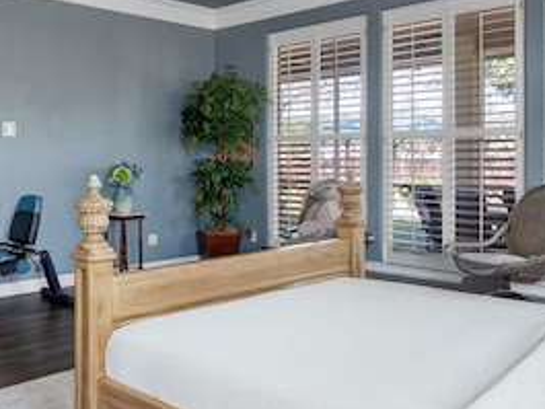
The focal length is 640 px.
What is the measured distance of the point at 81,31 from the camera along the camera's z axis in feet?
18.1

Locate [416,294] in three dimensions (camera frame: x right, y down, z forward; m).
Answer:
(0.63, 0.41, 3.18)

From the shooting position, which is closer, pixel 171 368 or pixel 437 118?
pixel 171 368

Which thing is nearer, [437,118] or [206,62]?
[437,118]

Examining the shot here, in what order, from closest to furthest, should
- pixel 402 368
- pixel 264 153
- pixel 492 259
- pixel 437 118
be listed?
pixel 402 368 < pixel 492 259 < pixel 437 118 < pixel 264 153

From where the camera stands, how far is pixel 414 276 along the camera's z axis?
570 centimetres

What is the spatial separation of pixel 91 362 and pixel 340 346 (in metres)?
0.90

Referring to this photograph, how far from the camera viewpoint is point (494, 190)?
17.4 feet

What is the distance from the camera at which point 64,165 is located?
5.46 metres

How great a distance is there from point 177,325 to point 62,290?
315 cm

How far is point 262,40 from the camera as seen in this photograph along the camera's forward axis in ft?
21.4

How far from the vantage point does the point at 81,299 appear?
236 centimetres

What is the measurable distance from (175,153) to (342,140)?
1.71m

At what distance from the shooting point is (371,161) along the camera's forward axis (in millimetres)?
5895

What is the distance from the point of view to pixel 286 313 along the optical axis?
262cm

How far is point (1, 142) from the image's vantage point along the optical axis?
4.93m

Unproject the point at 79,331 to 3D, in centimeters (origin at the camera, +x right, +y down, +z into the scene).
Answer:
(-75, 49, 238)

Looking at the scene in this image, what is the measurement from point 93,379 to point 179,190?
444cm

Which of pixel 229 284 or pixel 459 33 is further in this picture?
pixel 459 33

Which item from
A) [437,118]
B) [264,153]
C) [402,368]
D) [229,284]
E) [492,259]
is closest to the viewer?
[402,368]

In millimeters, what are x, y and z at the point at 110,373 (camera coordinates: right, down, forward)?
(-614, 634, 2352)

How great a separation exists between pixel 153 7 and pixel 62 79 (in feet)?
4.36

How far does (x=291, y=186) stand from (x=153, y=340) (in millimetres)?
4354
